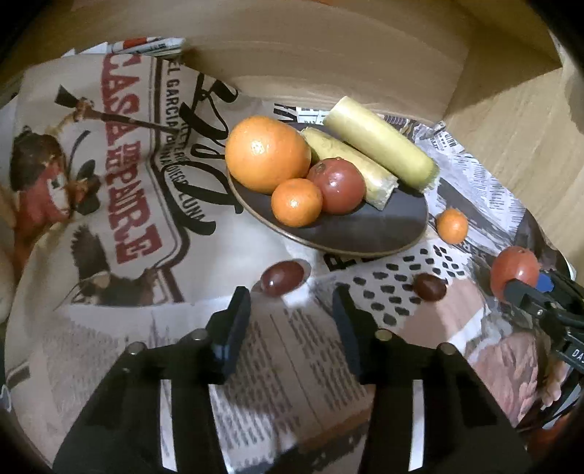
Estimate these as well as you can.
Were the photo printed and hung upside down on a wall, which of the dark grape at (283, 278) or the red tomato at (337, 185) would be seen nearer the floor?
A) the dark grape B) the red tomato
B) the red tomato
If the dark plate at (383, 230) were shoved to the left across the picture, would it head toward the middle or the edge?
A) the middle B) the edge
A) the middle
If the wrist camera were aimed at the loose small orange at (453, 225), which way should it pan to aim at the red tomato at (337, 185), right or left?
A) left B) right
A) left
Would a leftward swipe starting at the dark grape at (283, 278), as seen by the camera, head toward the loose small orange at (453, 225)?
A) no B) yes
A) no
